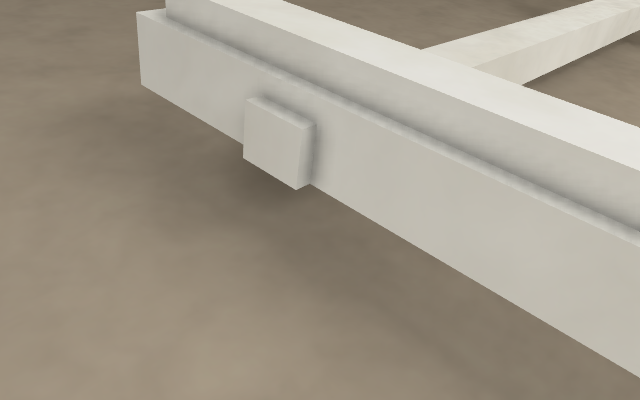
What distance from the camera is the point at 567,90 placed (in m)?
1.878

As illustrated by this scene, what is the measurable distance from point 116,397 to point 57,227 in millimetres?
392

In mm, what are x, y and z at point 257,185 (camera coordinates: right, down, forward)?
(-132, -31, 1141)

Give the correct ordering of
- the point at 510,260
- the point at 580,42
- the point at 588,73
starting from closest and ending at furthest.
1. the point at 510,260
2. the point at 580,42
3. the point at 588,73

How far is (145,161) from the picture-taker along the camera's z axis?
46.11 inches

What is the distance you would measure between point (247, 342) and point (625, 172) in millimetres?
531

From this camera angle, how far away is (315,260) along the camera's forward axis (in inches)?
37.66

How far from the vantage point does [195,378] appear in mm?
723

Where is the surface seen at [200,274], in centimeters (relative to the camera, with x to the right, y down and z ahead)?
(-19.7, 12.3, 89.3)

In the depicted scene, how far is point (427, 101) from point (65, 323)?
1.937 feet

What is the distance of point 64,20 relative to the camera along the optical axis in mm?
1899

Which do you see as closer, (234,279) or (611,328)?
(611,328)

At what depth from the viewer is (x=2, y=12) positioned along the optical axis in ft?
6.221

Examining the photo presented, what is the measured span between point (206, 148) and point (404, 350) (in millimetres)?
682

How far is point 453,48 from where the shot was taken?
116.3cm

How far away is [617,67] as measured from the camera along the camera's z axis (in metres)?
2.185

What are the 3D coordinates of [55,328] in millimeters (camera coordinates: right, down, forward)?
(-375, 182, 767)

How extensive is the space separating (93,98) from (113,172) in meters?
0.384

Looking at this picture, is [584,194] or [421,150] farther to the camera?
[421,150]

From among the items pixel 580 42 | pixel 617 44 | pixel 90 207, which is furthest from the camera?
pixel 617 44

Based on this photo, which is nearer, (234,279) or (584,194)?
(584,194)

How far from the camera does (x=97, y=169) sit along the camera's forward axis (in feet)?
3.685

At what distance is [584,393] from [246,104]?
647 millimetres
